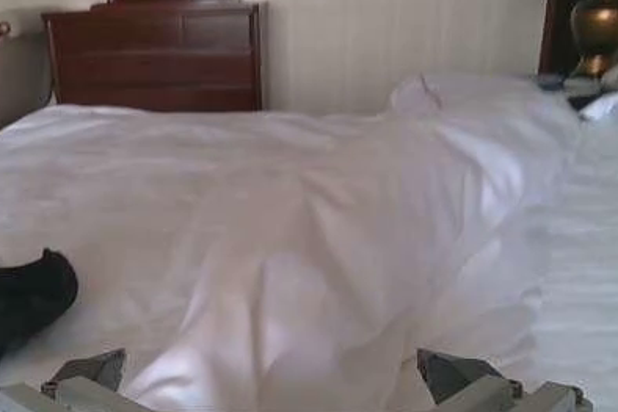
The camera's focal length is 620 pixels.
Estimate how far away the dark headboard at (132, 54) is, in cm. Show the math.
True span ≈ 112.9 cm
Edges: (50, 54), (259, 54)
Span in pixels = 259 − 50 = 209 px
Distance = focal length × true span ÷ span in pixels = 620 × 112.9 ÷ 209 = 334.9 cm
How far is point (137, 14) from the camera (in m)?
3.184
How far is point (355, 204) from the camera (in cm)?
38.2
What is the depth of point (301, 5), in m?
3.512
